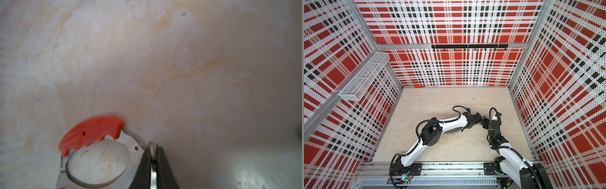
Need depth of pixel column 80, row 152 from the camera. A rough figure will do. Maybe 141 mm.
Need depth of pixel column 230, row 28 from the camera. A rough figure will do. Maybe 80 mm.
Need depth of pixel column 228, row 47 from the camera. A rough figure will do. Maybe 80 mm.
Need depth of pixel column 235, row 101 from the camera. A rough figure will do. Maybe 77 mm.
